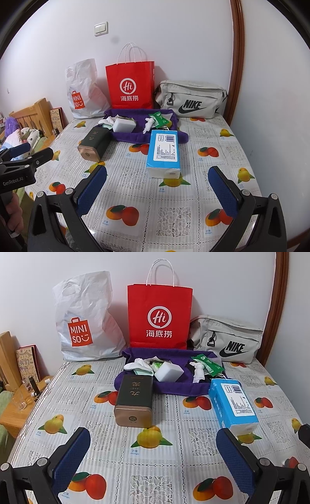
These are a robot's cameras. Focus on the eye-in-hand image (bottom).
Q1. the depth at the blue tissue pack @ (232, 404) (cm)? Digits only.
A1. 33.1

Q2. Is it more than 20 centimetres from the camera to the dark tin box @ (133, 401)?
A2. Yes.

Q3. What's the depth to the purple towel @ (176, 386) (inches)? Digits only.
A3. 16.4

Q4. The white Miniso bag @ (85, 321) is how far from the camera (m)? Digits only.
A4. 0.432

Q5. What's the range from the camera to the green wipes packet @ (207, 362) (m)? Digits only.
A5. 0.496

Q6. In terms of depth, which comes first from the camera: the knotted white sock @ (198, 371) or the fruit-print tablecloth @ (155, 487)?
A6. fruit-print tablecloth

